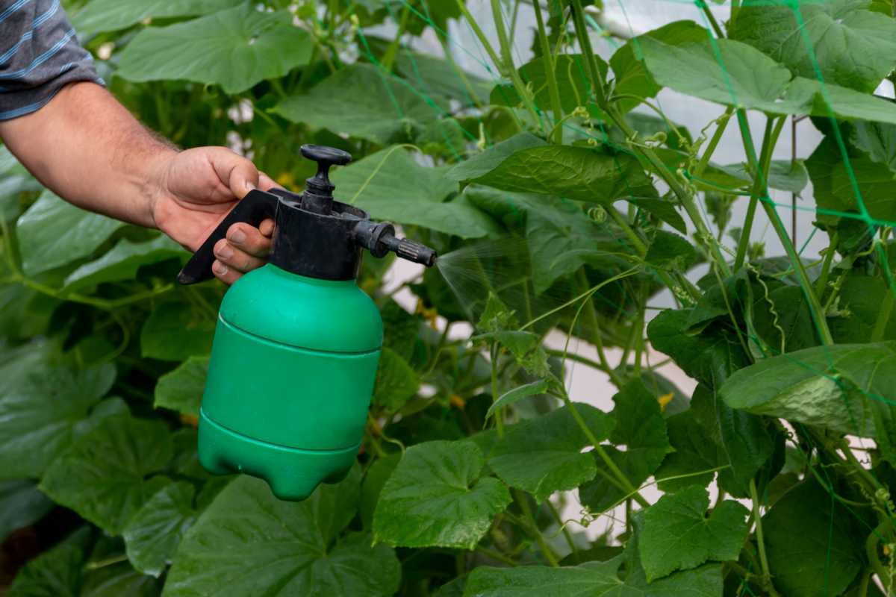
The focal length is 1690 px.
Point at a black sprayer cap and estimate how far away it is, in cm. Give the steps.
Location: (310, 229)
Edge pixels: (211, 233), (434, 251)
Span in the image = √((434 − 211)² + (251 − 233)²) = 224 px
Real span ≈ 17.4 cm
Distance from the camera = focal length × real span ÷ span in the image = 1690 × 17.4 ÷ 224 = 131.3 cm
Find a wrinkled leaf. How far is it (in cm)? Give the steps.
Location: (408, 193)
Edge pixels: (337, 170), (494, 227)
Span in the image = √((494 − 337)² + (227 − 170)²) = 167 px
Real span ≈ 17.4 cm
Distance from the camera = focal length × real span ÷ span in the image = 1690 × 17.4 ÷ 167 = 176.1 cm
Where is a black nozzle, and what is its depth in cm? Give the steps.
Location: (391, 242)
Edge pixels: (355, 228), (434, 260)
Span in the image = √((434 − 355)² + (260 − 228)²) = 85 px
Real span ≈ 6.6 cm
Distance from the camera = focal length × real span ÷ span in the image = 1690 × 6.6 ÷ 85 = 131.2 cm
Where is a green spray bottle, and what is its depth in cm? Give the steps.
Location: (294, 338)
Edge pixels: (275, 494), (328, 148)
Span in the image = √((328 − 275)² + (494 − 148)²) = 350 px
Real span ≈ 27.4 cm
Distance from the camera = focal length × real span ÷ span in the image = 1690 × 27.4 ÷ 350 = 132.3 cm
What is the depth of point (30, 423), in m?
2.34
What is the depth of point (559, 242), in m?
1.62
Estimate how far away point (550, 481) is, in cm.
142.9
